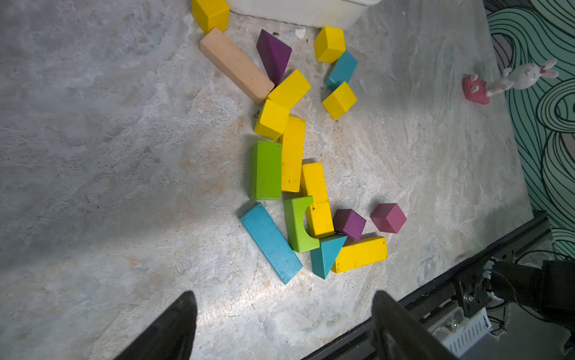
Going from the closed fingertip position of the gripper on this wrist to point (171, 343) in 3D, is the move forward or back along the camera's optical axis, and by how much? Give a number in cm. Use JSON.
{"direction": "back", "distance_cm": 2.1}

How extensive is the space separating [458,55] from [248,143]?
0.514 m

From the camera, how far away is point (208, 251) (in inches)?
8.64

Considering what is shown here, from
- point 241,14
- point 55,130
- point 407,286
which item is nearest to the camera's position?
point 55,130

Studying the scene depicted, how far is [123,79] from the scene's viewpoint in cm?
20.6

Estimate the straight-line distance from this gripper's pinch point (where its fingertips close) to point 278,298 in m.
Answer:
0.166

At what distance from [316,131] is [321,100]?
1.79 inches

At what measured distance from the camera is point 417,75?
378 millimetres

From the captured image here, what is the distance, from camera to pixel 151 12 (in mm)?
222

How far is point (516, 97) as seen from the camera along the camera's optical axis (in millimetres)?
518

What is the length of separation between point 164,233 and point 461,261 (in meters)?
0.487

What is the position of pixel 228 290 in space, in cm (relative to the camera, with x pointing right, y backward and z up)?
(-6.1, -22.3, -11.0)

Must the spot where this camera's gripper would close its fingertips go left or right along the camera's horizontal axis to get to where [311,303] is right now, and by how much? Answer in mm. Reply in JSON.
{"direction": "right", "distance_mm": 34}

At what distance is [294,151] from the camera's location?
0.828 ft

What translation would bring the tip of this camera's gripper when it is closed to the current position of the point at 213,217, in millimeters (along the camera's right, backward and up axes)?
(-78, -129, 15)

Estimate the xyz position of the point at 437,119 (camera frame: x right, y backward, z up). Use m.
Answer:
(0.294, -0.387, 0.114)

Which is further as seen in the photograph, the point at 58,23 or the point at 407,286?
the point at 407,286

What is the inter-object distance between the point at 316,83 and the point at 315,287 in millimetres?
262

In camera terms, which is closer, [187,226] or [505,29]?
[187,226]

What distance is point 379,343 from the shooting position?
0.289ft

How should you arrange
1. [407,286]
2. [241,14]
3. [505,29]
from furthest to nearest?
[505,29] > [407,286] > [241,14]

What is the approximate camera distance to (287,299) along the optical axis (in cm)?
24.5

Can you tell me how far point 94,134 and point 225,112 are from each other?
126 millimetres

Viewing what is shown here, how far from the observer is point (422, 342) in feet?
0.209

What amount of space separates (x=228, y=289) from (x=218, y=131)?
167 millimetres

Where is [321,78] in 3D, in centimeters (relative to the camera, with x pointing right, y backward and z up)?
(5.5, -29.7, 14.5)

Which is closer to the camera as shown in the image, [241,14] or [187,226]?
[187,226]
